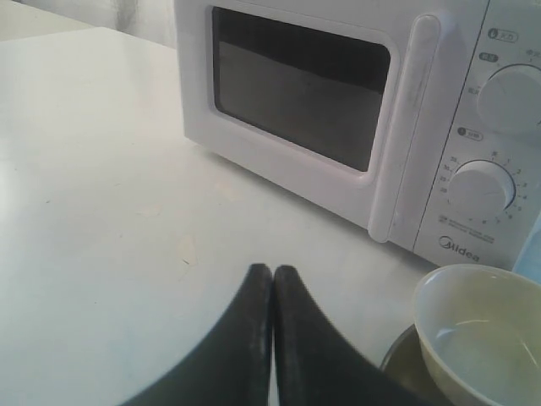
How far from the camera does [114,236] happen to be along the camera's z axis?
0.452 m

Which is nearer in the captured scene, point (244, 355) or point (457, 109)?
point (244, 355)

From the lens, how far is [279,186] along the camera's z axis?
21.12 inches

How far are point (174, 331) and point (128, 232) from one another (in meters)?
0.149

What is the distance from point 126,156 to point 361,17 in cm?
38.8

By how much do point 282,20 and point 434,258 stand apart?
281 millimetres

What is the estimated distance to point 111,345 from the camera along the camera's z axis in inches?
13.23

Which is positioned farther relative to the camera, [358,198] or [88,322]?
[358,198]

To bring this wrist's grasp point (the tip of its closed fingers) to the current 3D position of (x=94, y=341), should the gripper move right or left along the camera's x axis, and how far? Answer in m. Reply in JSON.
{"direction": "left", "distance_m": 0.143}

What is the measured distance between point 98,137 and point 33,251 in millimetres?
268

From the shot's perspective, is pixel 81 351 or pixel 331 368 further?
pixel 81 351

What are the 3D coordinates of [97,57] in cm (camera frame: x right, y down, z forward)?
(-41.4, -30.7, 101.2)

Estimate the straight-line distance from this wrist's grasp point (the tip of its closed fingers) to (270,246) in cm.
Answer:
33.2

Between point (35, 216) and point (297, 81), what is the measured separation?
329mm

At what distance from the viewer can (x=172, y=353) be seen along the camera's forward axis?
0.332 metres

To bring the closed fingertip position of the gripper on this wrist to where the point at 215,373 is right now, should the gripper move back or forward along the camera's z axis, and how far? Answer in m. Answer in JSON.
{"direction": "back", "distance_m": 0.053}

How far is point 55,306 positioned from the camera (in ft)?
1.201

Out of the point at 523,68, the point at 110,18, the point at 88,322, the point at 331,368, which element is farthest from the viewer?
the point at 110,18

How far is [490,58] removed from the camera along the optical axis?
30.6 cm

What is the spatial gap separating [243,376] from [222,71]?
508mm

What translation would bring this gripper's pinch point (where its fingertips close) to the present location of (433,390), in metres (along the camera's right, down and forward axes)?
(0.117, 0.114, 0.184)

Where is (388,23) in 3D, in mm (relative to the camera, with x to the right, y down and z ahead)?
(98, -134, 347)

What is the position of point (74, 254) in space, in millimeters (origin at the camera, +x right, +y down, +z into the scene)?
(-196, 69, 424)

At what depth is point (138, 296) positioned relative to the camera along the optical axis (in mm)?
381

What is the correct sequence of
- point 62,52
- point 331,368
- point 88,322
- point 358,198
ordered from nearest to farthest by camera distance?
1. point 331,368
2. point 88,322
3. point 358,198
4. point 62,52

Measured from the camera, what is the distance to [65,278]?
0.395 m

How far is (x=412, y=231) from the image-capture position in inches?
16.20
